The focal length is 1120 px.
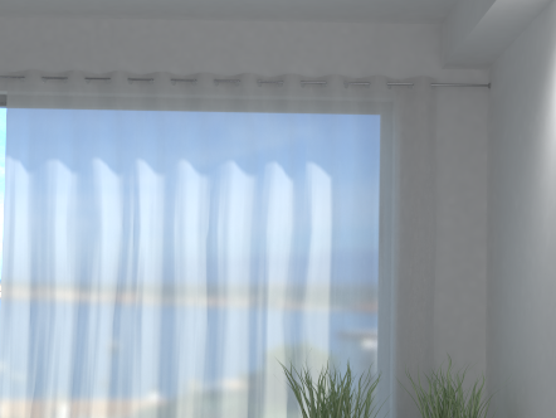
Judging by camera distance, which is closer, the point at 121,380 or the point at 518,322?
the point at 518,322

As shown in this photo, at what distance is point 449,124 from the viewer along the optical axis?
7550 mm

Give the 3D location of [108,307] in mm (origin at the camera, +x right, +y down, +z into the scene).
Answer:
(-1086, 632, 7093)

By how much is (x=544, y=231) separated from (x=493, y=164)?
3.87ft

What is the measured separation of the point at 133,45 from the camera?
7475 millimetres

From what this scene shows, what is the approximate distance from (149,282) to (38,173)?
40.1 inches

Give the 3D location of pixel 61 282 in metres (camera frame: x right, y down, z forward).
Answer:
(-1.41, 0.47, 7.14)

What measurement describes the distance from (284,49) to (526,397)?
2.76 m

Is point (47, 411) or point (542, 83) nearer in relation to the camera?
point (542, 83)

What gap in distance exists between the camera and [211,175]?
7.29 metres

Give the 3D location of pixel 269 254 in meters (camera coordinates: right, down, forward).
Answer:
(-0.05, 0.30, 7.29)

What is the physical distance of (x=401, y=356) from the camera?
724 centimetres

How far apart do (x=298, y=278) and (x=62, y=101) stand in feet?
6.36

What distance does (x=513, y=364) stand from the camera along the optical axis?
6691mm

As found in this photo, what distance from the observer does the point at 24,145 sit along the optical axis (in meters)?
7.23

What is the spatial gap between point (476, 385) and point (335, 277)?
1.12 metres

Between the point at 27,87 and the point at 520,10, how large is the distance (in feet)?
10.2

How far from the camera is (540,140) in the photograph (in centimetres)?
639

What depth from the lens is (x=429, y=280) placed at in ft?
24.0

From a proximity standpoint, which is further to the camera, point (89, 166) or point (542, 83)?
point (89, 166)

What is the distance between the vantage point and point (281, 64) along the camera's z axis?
7.53 metres
